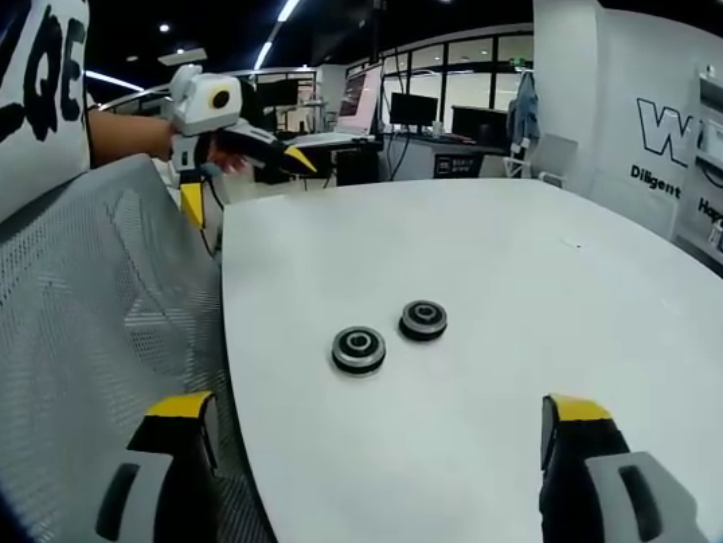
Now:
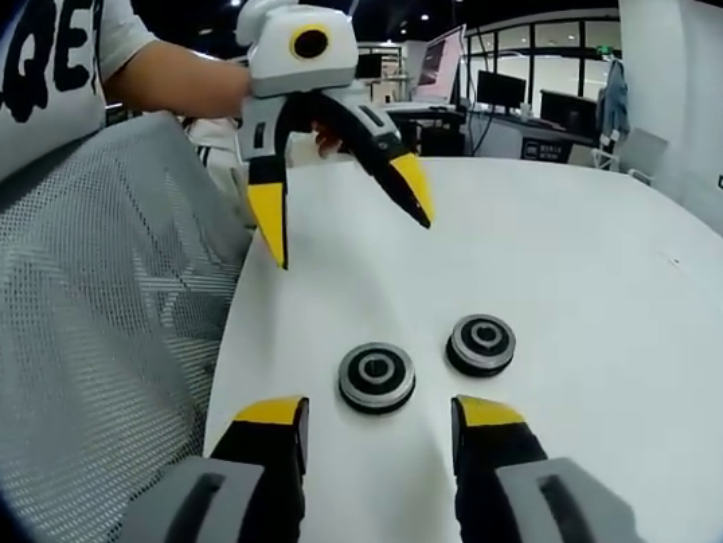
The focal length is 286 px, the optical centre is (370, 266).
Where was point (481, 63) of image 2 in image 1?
[395, 84]
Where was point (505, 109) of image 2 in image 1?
[418, 128]
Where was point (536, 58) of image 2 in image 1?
[449, 75]
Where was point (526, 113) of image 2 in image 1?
[437, 130]
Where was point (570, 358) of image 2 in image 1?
[489, 321]
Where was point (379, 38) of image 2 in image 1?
[297, 64]
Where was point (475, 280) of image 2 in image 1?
[408, 279]
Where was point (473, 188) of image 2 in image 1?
[395, 209]
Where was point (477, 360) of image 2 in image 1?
[422, 328]
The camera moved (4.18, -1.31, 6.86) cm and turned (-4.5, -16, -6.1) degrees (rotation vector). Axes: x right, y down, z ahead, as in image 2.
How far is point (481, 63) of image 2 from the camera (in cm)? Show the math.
Same point in image 1: (395, 84)
Lens distortion: too large to triangulate
Depth by eye ≈ 332.2 cm
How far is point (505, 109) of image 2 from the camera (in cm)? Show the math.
Same point in image 1: (418, 128)
Lens distortion: too large to triangulate
Depth by eye ≈ 205.0 cm
